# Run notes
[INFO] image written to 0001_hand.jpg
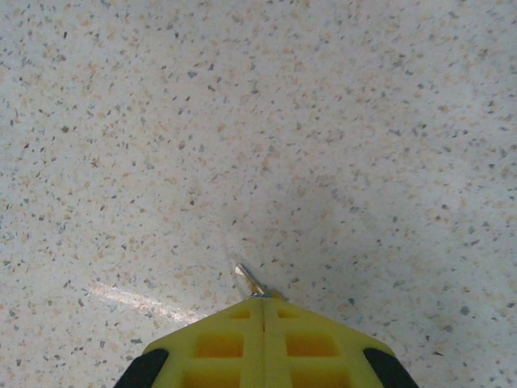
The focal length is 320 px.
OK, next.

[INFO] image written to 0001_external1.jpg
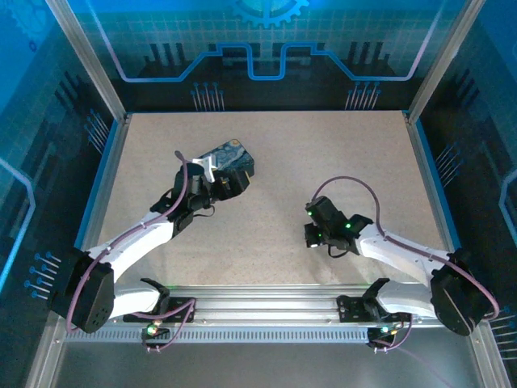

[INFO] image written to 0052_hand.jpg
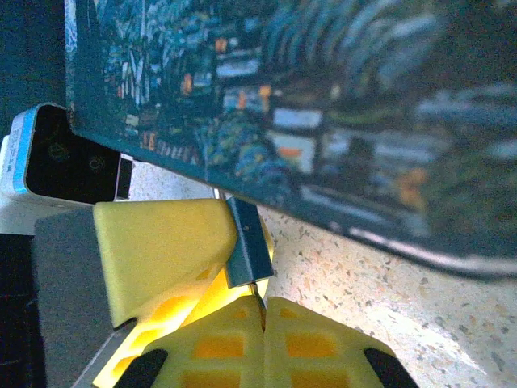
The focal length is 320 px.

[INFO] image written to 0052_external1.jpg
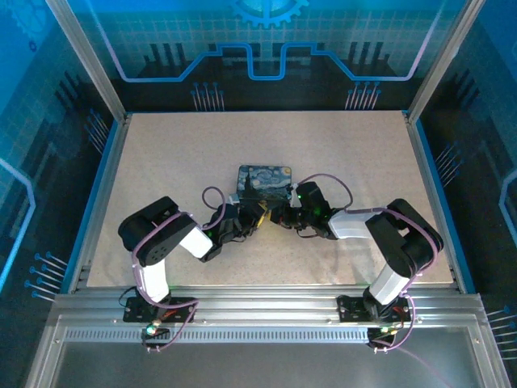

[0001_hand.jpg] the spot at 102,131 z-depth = 156 mm.
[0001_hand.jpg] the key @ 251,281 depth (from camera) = 143 mm.
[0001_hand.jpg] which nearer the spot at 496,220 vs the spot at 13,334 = The spot at 496,220.
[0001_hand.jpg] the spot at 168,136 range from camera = 151 mm.
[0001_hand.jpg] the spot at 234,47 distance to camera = 148 mm.
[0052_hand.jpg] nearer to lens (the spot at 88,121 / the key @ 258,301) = The key @ 258,301.
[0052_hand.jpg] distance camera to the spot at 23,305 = 108 mm.
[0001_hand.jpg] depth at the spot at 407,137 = 137 mm.
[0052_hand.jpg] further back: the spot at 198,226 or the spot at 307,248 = The spot at 307,248.
